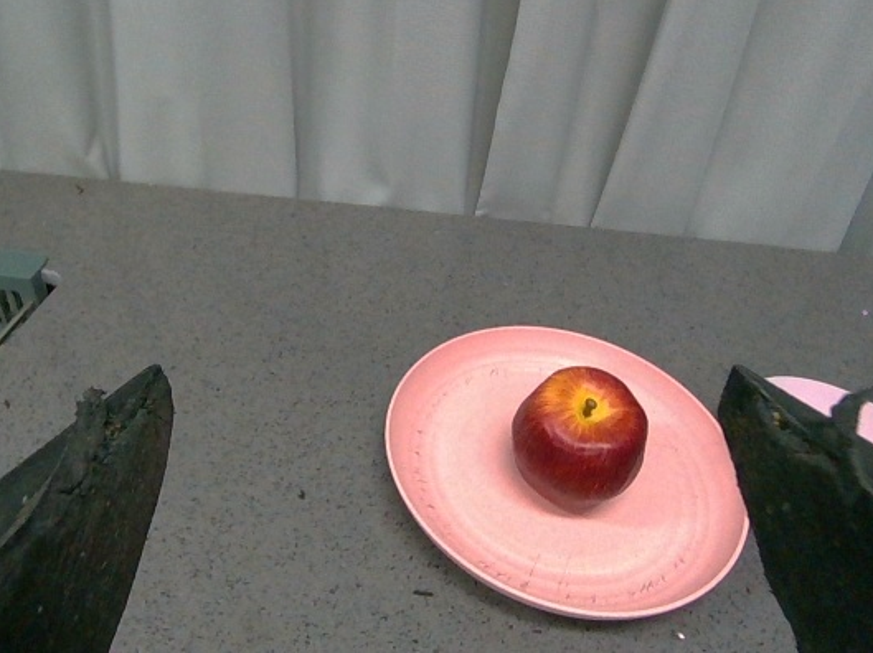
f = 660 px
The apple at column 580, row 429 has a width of 8.4 centimeters.
